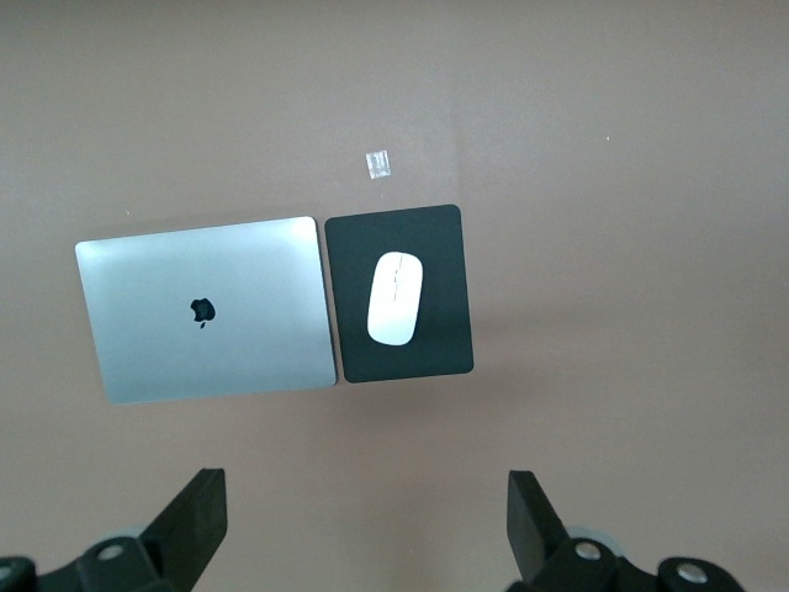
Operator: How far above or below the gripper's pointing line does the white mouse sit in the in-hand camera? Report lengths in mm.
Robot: Just 39 millimetres up.
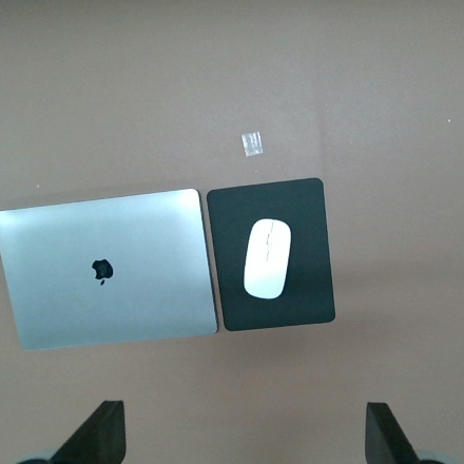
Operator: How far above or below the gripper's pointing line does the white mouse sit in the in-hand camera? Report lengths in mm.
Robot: Just 29 millimetres up.
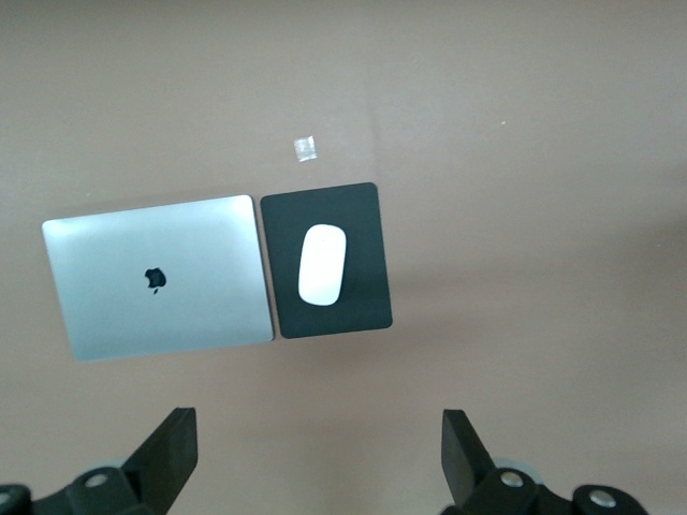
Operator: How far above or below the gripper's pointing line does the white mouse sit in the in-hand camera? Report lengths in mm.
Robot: Just 33 millimetres up.
